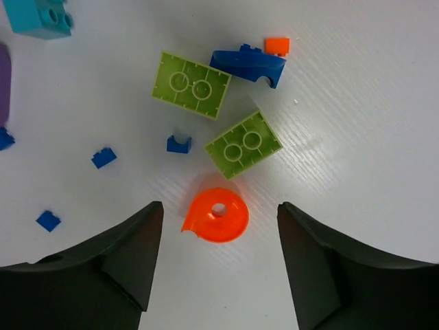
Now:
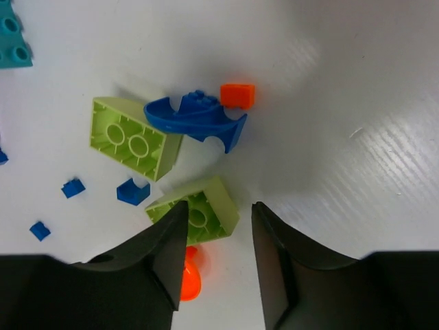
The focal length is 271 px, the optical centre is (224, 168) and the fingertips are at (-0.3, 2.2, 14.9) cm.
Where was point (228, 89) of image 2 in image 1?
[270, 40]
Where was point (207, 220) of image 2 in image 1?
[261, 140]
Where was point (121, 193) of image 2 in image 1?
[171, 144]
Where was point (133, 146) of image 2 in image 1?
[196, 90]
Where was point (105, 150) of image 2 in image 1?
[167, 98]
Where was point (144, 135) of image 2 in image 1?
[207, 79]
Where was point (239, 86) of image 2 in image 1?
[279, 38]
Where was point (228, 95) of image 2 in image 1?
[270, 45]
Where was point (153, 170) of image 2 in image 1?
[216, 109]
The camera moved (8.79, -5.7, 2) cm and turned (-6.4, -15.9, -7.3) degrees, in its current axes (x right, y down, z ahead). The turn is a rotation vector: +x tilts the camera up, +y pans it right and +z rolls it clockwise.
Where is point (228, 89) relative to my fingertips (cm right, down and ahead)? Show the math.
Match in image 1: (270, 40)
Lens distortion: small
Without the rotation = (270, 40) rotated by (6.4, 15.9, 7.3) degrees = (381, -2)
Shift in x = 381 − 228 = 153 px
Pixels from centre = 381 − 224 = 157 px
Depth = (focal length × move right − pixels from centre × move ahead) / shift = (271 × 8.79 − 157 × 2) / 153 = (2382.09 − 314) / 153 = 2068.09 / 153 = 13.5 cm
Right of the camera = (x − centre x) × depth / focal length = (228 − 224) × 13.5 / 271 = 0.2 cm
Down from the camera = (y − centre y) × depth / focal length = (89 − 168) × 13.5 / 271 = -3.9 cm
Offset = (right, down, depth) − fingertips = (0.2, -3.9, 13.5) − (-0.3, 2.2, 14.9) = (0.5, -6.1, -1.4) cm
If I closed now, would that point be between the fingertips? no
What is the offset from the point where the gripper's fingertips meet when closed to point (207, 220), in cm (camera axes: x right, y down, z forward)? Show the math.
Match in image 1: (261, 140)
Lens distortion: small
Without the rotation = (261, 140) rotated by (6.4, 15.9, 7.3) degrees = (350, 116)
Shift in x = 350 − 207 = 143 px
Pixels from centre = 350 − 224 = 126 px
Depth = (focal length × move right − pixels from centre × move ahead) / shift = (271 × 8.79 − 126 × 2) / 143 = (2382.09 − 252) / 143 = 2130.09 / 143 = 14.9 cm
Right of the camera = (x − centre x) × depth / focal length = (207 − 224) × 14.9 / 271 = -0.9 cm
Down from the camera = (y − centre y) × depth / focal length = (220 − 168) × 14.9 / 271 = 2.9 cm
Offset = (right, down, depth) − fingertips = (-0.9, 2.9, 14.9) − (-0.3, 2.2, 14.9) = (-0.6, 0.7, 0.0) cm
If I closed now, would that point be between the fingertips? yes
